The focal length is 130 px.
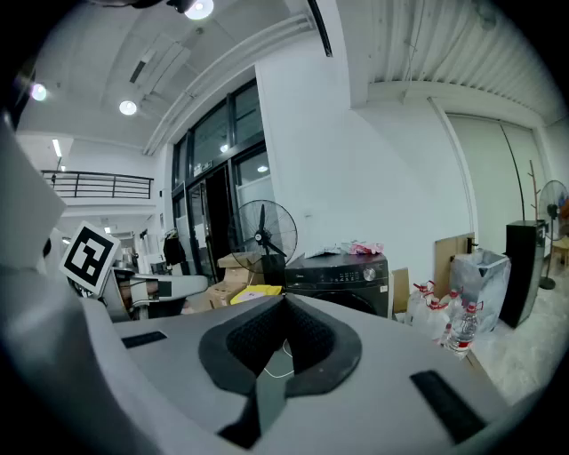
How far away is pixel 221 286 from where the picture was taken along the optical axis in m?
1.59

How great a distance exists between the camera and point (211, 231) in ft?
8.42

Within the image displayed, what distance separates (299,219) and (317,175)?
53.0 cm

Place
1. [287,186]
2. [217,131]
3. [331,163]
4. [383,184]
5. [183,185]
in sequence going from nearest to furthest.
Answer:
[383,184] < [331,163] < [287,186] < [217,131] < [183,185]

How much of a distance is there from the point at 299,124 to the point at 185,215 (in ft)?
11.37

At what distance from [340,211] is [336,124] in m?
1.02

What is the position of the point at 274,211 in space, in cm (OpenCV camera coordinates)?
(-11.0, -18.1, 137.1)

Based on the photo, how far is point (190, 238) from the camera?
2.90 metres

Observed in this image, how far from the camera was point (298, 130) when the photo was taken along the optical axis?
144.1 cm

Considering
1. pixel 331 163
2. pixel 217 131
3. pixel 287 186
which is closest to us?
pixel 331 163

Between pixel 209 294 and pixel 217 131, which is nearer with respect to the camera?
pixel 209 294

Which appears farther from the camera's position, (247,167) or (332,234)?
(247,167)

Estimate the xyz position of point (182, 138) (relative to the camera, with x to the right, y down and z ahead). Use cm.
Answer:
(-329.6, -295.1, 321.0)

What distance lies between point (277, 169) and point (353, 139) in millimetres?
939

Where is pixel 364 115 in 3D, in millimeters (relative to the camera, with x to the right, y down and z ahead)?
(898, -1291, 1121)

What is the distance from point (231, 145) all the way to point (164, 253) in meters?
2.85

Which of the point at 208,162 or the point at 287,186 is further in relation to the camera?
the point at 208,162

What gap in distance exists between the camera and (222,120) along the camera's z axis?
2.46 meters

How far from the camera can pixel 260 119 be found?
207.2 centimetres

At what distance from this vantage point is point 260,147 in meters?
2.04

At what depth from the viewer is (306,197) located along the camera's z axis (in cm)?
146.5

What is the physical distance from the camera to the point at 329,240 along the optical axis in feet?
4.56

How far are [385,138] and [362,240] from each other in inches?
44.65
